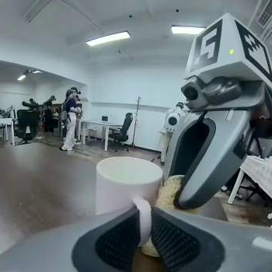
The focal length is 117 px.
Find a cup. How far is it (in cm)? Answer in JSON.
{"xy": [127, 185], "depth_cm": 10.1}
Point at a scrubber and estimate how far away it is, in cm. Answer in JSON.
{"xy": [170, 192], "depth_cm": 9.7}
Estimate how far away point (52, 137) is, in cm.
349.1
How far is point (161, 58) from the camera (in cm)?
299.0
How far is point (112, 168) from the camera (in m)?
0.118
